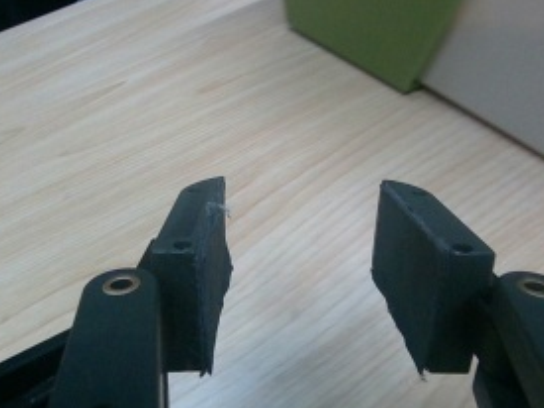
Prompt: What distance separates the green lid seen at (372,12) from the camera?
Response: about 0.219 m

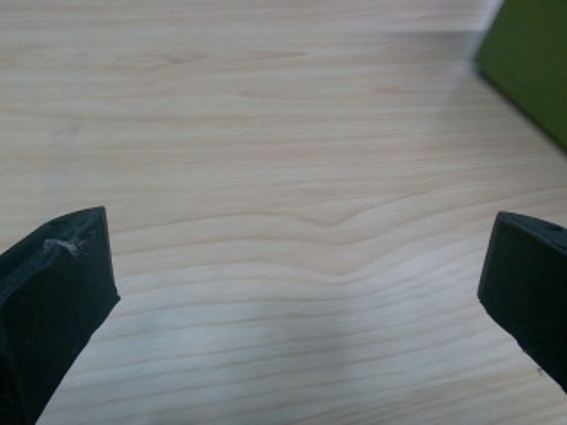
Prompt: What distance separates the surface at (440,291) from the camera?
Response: about 0.159 m

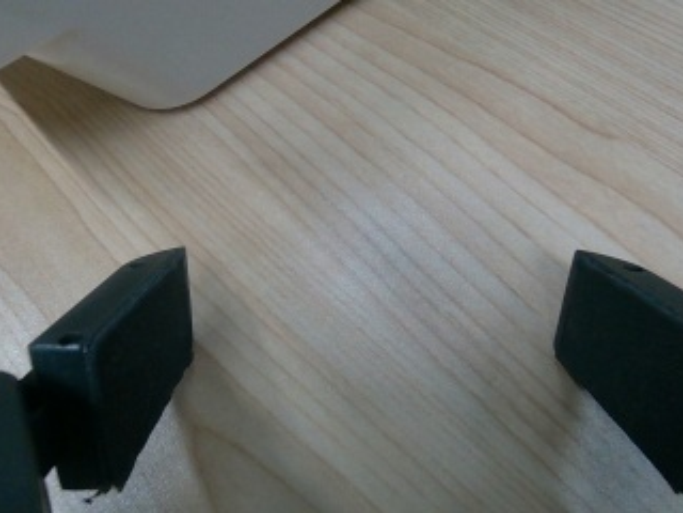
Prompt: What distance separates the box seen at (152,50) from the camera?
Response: about 0.110 m

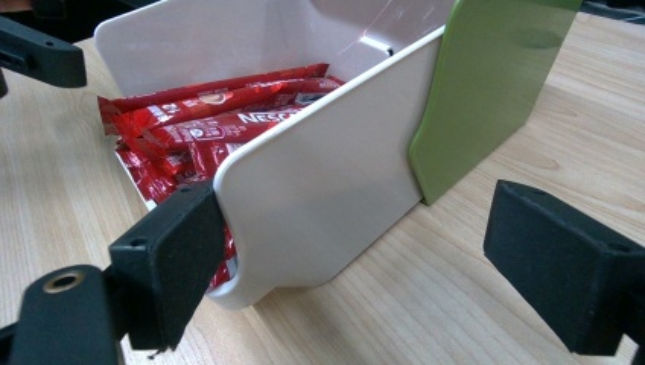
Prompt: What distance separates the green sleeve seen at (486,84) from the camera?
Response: about 0.161 m

